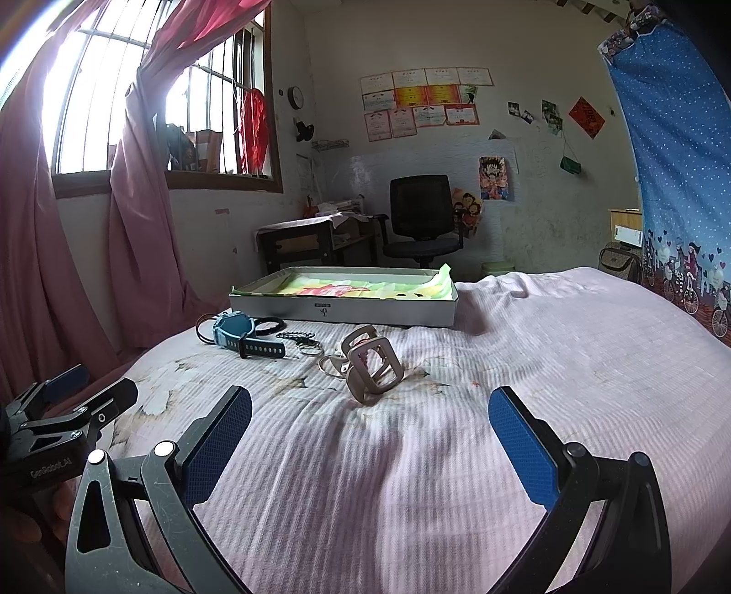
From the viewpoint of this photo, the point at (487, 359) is 11 inches away.
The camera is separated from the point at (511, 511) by 4 inches.
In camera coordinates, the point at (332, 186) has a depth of 88 inches.
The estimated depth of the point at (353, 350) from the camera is 9 inches.
